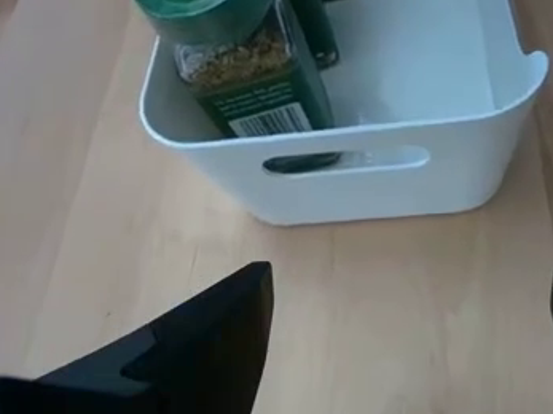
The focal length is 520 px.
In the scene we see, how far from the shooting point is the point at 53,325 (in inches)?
10.20

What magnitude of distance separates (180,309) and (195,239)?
17.3cm

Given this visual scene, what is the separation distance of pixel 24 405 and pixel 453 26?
272 mm

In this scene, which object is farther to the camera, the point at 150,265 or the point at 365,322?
the point at 150,265

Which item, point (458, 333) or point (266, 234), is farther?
point (266, 234)

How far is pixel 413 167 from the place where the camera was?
0.176 m

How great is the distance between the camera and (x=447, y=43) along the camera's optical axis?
0.850 ft

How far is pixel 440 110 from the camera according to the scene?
24.3 centimetres

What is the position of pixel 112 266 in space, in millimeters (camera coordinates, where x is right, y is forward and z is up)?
(-78, 264, -29)

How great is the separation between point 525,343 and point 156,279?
16.5 cm

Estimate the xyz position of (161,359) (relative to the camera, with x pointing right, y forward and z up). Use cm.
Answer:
(-1.4, 6.8, -1.9)

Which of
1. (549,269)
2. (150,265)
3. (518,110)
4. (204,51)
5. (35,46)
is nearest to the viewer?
(518,110)

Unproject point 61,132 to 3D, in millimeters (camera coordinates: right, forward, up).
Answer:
(-122, 317, 43)

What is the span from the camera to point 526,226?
0.683ft

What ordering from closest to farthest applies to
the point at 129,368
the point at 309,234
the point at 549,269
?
the point at 129,368
the point at 549,269
the point at 309,234

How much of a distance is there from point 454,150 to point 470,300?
0.235 feet

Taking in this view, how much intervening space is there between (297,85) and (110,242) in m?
0.139

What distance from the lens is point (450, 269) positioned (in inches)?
8.30

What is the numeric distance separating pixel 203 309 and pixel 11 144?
28.3 centimetres

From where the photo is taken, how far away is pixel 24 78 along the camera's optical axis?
0.349 m

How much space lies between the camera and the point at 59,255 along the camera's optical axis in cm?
27.6

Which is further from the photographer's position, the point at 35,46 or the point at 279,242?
the point at 35,46

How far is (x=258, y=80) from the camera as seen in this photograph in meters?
0.176
